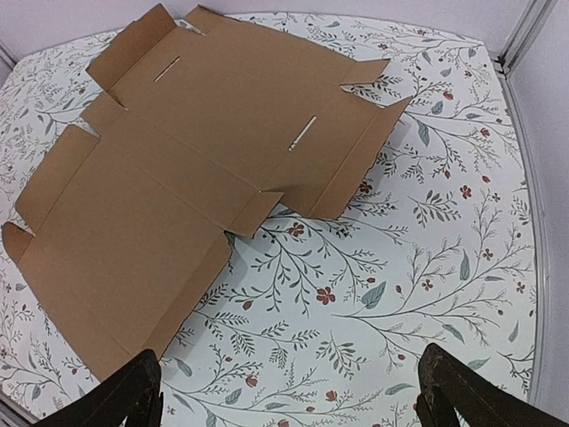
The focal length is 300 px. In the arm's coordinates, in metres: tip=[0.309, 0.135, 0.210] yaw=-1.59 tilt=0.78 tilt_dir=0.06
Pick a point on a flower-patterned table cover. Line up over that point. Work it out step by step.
Flower-patterned table cover: at (308, 334)
Spot straight below the gripper: (304, 334)
Offset right in the picture ≈ 0.004 m
Offset up in the picture ≈ 0.001 m
Picture right, in the arm's axes = (cos(yaw), sin(yaw)) = (cos(-1.59), sin(-1.59)) = (-0.019, -1.000)
Picture up, in the arm's axes = (-sin(yaw), cos(yaw)) = (1.000, -0.019)
Move = offset right × picture right + offset up × picture up = 0.004 × (-0.019, -1.000) + 0.001 × (1.000, -0.019) = (0.001, -0.004) m
Target = tip + move = (0.309, 0.135) + (0.001, -0.004) = (0.310, 0.131) m
Length of the move = √(0.001² + (-0.004)²) = 0.004 m
Already lined up (within 0.02 m)? 0.004 < 0.02, so yes
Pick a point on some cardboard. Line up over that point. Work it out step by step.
Cardboard: at (226, 120)
Spot straight below the gripper: (304, 334)
Offset right in the picture ≈ -0.091 m
Offset up in the picture ≈ 0.258 m
Picture right, in the arm's axes = (cos(yaw), sin(yaw)) = (cos(-1.59), sin(-1.59)) = (-0.019, -1.000)
Picture up, in the arm's axes = (-sin(yaw), cos(yaw)) = (1.000, -0.019)
Move = offset right × picture right + offset up × picture up = -0.091 × (-0.019, -1.000) + 0.258 × (1.000, -0.019) = (0.260, 0.086) m
Target = tip + move = (0.309, 0.135) + (0.260, 0.086) = (0.569, 0.221) m
Length of the move = √(0.260² + 0.086²) = 0.274 m
Already lined up (within 0.02 m)? 0.274 ≥ 0.02, so no
